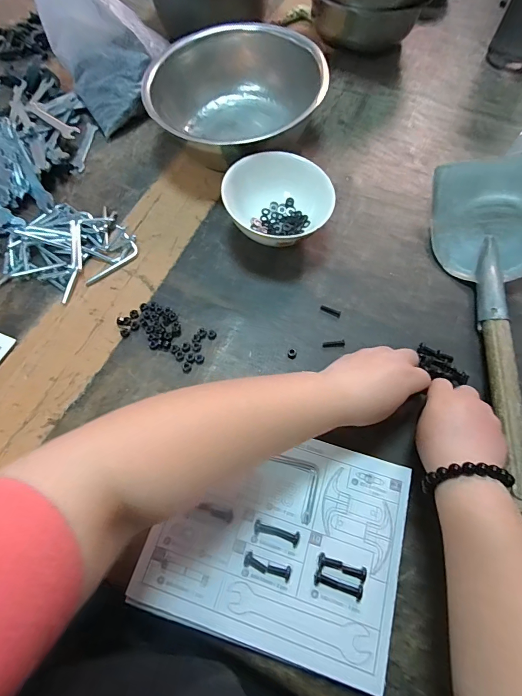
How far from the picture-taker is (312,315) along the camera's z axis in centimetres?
43.9

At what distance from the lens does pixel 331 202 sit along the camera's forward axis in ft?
1.438

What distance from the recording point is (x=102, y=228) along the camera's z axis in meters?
0.493

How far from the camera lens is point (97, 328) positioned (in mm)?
435

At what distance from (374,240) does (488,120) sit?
329 mm

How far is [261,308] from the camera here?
0.441 m

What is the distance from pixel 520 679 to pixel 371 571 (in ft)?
0.373

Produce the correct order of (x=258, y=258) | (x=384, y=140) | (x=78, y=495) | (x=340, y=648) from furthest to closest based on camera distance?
(x=384, y=140)
(x=258, y=258)
(x=340, y=648)
(x=78, y=495)

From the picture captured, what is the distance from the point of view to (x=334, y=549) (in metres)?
0.313

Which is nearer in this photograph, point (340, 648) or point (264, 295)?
point (340, 648)

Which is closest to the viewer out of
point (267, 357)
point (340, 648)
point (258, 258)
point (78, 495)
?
point (78, 495)

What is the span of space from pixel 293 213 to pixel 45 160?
365 millimetres

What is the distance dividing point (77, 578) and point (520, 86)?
0.923m

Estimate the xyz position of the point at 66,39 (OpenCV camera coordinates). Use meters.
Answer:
(-0.299, -0.476, 0.566)

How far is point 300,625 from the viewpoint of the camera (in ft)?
0.962

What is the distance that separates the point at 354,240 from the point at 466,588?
0.390m

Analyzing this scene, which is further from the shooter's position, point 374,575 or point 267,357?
point 267,357

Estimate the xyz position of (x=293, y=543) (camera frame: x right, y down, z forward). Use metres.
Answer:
(0.028, 0.168, 0.316)

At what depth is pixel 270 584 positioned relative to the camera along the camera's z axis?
0.304 meters

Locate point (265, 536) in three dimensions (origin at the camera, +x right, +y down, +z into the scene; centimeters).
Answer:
(0.4, 16.3, 31.8)

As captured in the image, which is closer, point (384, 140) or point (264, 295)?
point (264, 295)

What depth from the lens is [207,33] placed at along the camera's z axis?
0.508 m

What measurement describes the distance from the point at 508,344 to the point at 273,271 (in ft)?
0.901
